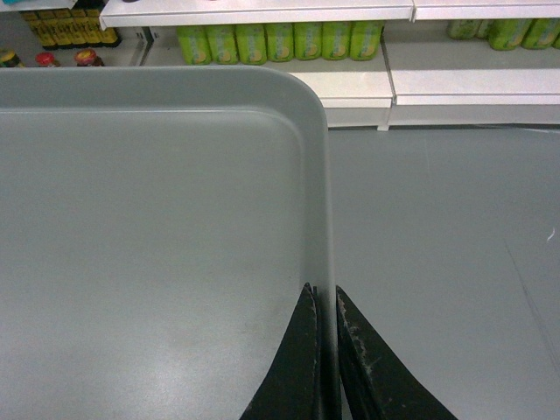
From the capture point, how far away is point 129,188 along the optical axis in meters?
0.129

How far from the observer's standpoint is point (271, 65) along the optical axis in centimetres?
117.6

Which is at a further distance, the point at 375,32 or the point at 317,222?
the point at 375,32

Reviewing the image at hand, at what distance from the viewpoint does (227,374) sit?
0.098 m

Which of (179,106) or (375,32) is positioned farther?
(375,32)

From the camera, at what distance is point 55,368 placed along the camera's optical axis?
0.316 feet

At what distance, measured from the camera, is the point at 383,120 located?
1.229m

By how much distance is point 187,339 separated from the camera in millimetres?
99

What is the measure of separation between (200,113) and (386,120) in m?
1.184

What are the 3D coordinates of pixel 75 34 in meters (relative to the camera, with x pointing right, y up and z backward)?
(-0.806, 0.698, -1.331)

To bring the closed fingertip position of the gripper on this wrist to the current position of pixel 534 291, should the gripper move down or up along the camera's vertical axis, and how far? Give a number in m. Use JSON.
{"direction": "down", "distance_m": 0.179}

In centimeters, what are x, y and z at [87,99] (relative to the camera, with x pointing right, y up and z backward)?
(-8.9, 5.3, -15.6)

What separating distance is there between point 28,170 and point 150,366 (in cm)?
9.7

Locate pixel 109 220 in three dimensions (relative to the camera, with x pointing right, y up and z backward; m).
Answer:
(-0.062, -0.001, -0.122)

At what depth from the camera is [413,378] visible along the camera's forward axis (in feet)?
0.216

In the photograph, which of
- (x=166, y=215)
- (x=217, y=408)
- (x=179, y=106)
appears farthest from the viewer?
(x=179, y=106)

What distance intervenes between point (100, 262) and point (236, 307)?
48 mm

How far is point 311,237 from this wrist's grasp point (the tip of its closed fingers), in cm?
3.0

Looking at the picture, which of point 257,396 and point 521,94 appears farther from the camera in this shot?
point 521,94

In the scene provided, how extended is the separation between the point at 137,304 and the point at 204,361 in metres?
0.026

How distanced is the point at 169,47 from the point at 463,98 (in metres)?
1.087

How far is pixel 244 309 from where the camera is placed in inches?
4.15

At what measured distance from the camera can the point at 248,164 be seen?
14.0 centimetres

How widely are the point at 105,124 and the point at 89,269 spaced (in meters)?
0.070

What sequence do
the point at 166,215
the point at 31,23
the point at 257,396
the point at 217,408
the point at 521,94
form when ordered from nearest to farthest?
the point at 257,396 < the point at 217,408 < the point at 166,215 < the point at 521,94 < the point at 31,23

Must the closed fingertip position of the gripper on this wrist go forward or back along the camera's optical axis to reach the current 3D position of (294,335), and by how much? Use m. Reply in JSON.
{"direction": "back", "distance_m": 0.024}

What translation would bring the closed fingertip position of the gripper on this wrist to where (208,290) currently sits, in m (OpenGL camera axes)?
(-0.032, 0.000, -0.004)
